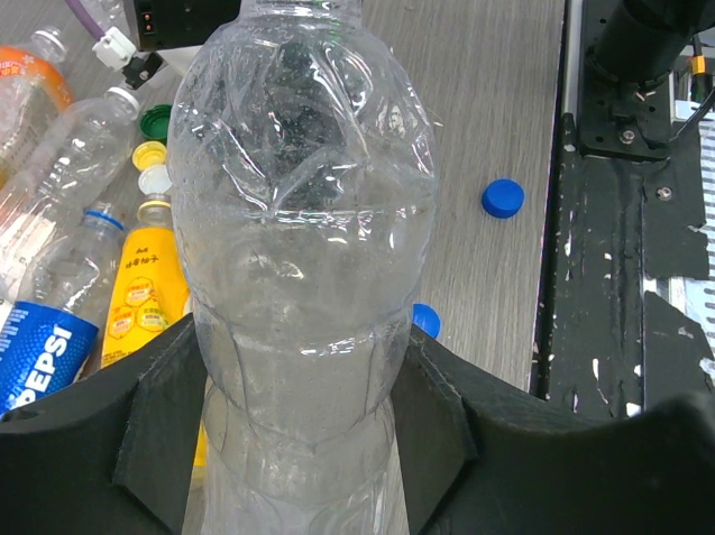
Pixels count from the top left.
[INFO] the blue cap seen at (504, 197) real width: 29 millimeters
[INFO] the yellow bottle seen at (150, 293) depth (from camera): 312 millimeters
[INFO] straight-line distance the blue cap seen at (504, 197) to the white cap seen at (154, 178): 285 millimeters
